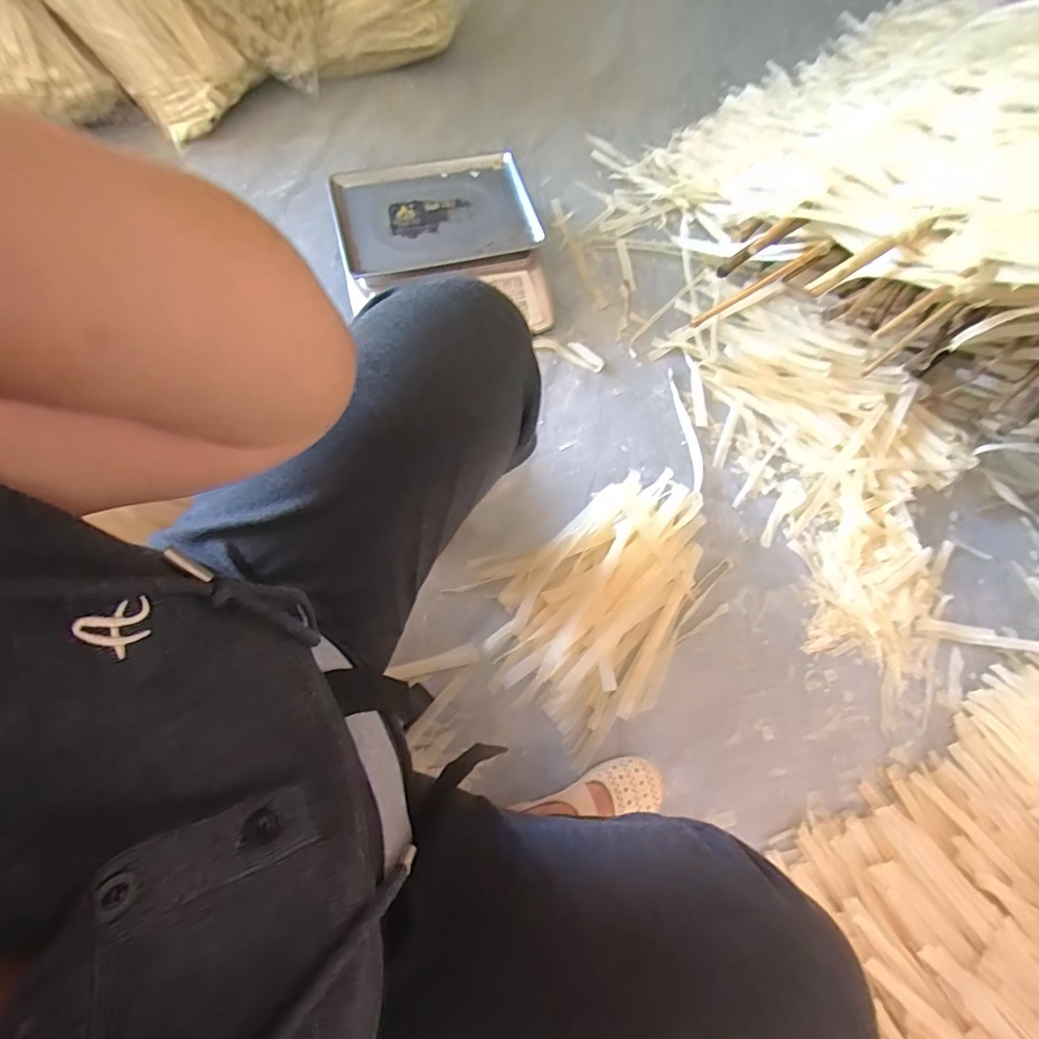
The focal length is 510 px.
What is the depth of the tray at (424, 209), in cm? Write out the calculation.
Endpoints: (337, 232), (532, 203)
Physical size ≈ 34.8 cm
Apparent size = √((532 − 337)² + (232 − 203)²) = 197 px
Depth = focal length × physical size ÷ apparent size = 510 × 34.8 ÷ 197 = 90.1 cm
